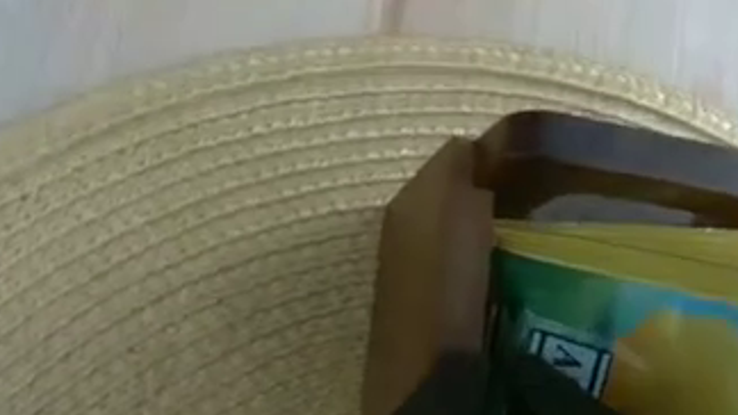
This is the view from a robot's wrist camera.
1. Camera distance of point x=224, y=26?
(A) 36.6 cm
(B) 7.8 cm
(C) 3.6 cm
(D) 16.9 cm
(D) 16.9 cm
2. Based on this photo, what's the distance between the wooden tray at pixel x=458, y=297 and point x=108, y=318?
(A) 7.8 cm
(B) 12.7 cm
(C) 20.8 cm
(A) 7.8 cm
3. how far away is the wooden tray at pixel x=458, y=297 from the camera in this shot
(A) 10.6 cm
(B) 5.4 cm
(A) 10.6 cm
4. Kindly provide the distance between point x=48, y=386 and point x=263, y=192.
(A) 2.7 cm
(B) 5.6 cm
(B) 5.6 cm
5. What distance separates point x=119, y=85 from point x=716, y=411?
(A) 3.0 cm
(B) 13.0 cm
(C) 6.3 cm
(B) 13.0 cm
